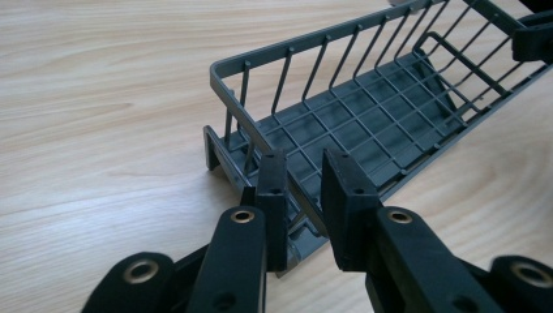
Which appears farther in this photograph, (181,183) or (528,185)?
(528,185)

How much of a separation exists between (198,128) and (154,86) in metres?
0.056

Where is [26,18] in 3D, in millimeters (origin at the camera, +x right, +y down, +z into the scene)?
(-219, -121, 247)

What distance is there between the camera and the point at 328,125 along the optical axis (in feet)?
0.757

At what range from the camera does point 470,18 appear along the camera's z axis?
0.423 metres

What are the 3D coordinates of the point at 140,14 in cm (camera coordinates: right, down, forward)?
(-13.5, -14.1, 27.9)

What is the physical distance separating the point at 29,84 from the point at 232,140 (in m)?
0.166

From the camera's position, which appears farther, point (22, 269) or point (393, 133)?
point (393, 133)

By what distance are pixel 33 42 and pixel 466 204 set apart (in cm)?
39.6

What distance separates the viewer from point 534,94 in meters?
0.350

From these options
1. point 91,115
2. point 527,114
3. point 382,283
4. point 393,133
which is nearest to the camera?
point 382,283

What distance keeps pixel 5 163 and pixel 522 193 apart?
0.419 meters

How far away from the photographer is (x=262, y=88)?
0.265m

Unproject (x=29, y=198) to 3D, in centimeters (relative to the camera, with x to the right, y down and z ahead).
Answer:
(-15.7, 2.7, 17.8)

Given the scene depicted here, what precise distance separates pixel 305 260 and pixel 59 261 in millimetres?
151

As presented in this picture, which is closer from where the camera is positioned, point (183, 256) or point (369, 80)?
point (183, 256)

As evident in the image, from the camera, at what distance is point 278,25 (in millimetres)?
315

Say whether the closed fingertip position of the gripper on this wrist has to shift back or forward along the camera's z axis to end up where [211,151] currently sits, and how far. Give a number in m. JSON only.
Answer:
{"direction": "forward", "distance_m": 0.083}

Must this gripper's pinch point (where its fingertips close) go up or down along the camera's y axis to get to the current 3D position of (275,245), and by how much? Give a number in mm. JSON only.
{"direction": "down", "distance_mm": 17}

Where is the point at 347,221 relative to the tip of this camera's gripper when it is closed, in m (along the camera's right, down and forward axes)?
(0.010, 0.010, -0.037)

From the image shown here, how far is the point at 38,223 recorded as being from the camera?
172 mm

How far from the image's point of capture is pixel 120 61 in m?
0.246

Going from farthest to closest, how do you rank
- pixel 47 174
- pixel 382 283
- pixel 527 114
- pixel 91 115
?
pixel 527 114 → pixel 91 115 → pixel 47 174 → pixel 382 283

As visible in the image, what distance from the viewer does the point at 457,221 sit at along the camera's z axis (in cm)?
23.5

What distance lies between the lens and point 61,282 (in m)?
0.160

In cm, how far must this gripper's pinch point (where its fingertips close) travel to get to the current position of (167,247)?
11.5

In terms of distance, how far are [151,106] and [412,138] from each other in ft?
0.712
